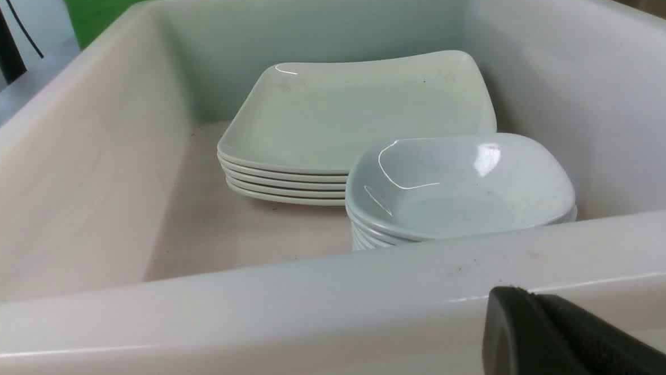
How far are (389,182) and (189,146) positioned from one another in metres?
0.301

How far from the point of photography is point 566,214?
25.2cm

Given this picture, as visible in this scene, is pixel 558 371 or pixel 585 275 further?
pixel 585 275

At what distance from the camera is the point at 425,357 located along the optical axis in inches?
5.79

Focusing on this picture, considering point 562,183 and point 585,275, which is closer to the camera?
point 585,275

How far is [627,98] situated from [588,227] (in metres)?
0.212

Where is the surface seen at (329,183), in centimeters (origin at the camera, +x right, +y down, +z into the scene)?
(-0.3, -0.3, 39.0)

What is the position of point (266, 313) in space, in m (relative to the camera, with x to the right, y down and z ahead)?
(-0.019, 0.035, 0.142)

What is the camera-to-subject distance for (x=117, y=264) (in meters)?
0.346

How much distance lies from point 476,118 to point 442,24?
0.600 ft

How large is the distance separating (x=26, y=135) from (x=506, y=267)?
0.832 ft

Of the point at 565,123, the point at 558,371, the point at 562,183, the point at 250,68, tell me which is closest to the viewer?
the point at 558,371

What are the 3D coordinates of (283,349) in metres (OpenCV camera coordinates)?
(-0.013, 0.044, 0.139)

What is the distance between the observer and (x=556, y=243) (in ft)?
0.506

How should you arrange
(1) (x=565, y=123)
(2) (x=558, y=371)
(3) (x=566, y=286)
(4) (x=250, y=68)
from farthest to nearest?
(4) (x=250, y=68)
(1) (x=565, y=123)
(3) (x=566, y=286)
(2) (x=558, y=371)

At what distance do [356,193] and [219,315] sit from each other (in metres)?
0.159

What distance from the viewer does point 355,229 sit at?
0.283 meters

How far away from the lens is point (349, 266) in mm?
153

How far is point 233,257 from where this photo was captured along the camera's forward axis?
1.269 feet

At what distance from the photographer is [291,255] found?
1.260ft

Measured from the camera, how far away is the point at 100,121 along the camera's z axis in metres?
0.361

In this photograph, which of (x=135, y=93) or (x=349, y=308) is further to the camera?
(x=135, y=93)

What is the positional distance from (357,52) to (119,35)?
26.0 cm
